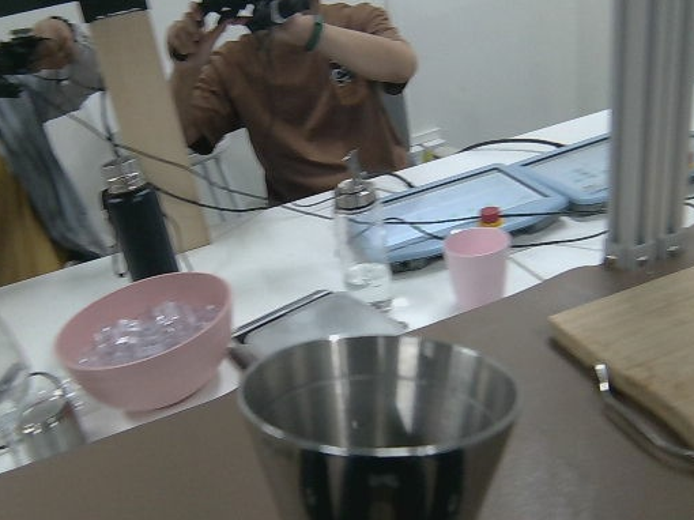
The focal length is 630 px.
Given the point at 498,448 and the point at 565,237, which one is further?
the point at 565,237

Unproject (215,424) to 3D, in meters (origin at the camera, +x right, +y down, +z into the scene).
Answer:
(-0.103, 0.129, 0.494)

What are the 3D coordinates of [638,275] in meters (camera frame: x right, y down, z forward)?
(0.256, 0.014, 0.568)

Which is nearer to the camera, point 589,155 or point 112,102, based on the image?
point 112,102

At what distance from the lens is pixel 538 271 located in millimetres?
828

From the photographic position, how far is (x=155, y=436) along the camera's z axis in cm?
49.3

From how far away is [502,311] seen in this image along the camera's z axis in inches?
22.23

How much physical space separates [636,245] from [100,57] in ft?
2.614

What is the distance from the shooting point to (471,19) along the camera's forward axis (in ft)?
8.381

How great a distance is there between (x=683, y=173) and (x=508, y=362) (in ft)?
0.768

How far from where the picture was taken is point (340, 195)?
742mm

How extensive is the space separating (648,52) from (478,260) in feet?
0.923

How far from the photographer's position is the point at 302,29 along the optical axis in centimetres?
117.5

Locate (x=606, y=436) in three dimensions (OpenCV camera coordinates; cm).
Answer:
(16.7, 11.3, 41.6)

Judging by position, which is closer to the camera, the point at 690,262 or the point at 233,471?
the point at 233,471

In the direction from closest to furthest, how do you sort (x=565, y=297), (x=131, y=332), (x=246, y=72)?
(x=565, y=297) < (x=131, y=332) < (x=246, y=72)

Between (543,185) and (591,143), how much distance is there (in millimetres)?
212

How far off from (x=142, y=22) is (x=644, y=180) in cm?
75.0

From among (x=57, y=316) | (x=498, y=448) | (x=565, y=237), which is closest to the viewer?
(x=498, y=448)

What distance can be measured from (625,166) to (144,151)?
29.15 inches

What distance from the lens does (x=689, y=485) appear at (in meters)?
0.373

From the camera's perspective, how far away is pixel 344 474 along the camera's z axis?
17.6 centimetres

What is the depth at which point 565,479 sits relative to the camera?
39.1 centimetres
